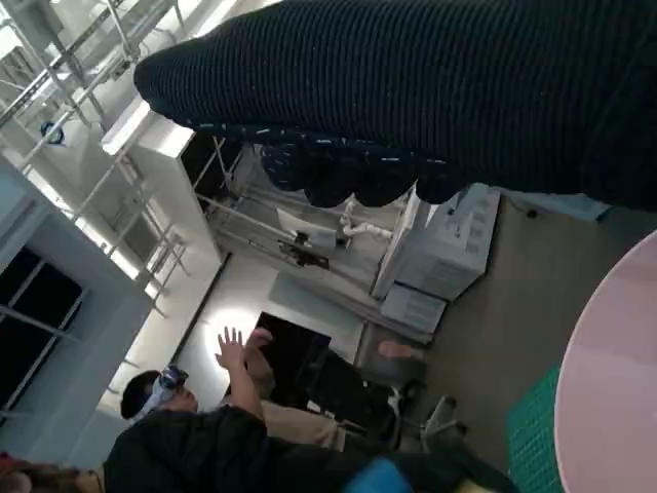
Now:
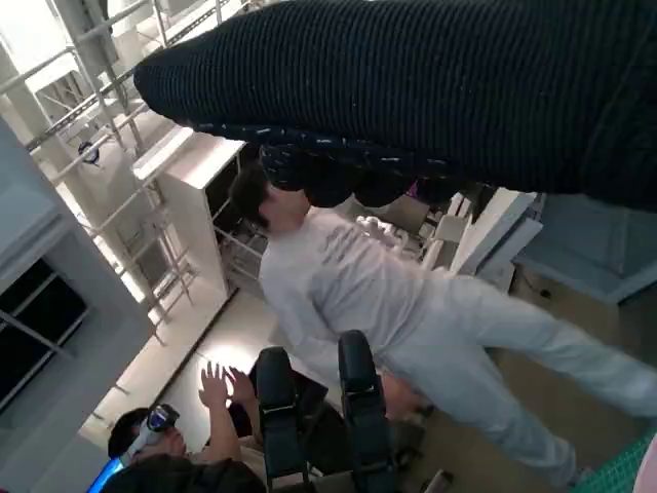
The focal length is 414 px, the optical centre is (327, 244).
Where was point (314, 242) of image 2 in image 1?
moved
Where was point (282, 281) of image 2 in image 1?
moved
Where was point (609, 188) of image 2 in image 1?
on the gripper
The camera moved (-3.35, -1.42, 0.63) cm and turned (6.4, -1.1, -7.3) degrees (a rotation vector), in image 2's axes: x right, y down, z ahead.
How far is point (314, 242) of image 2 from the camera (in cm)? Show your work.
Match in image 1: it moved, so can't triangulate
Depth by eye: about 98.7 cm
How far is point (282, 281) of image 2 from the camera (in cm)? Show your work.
Match in image 1: it moved, so can't triangulate
Depth by eye: about 95.9 cm
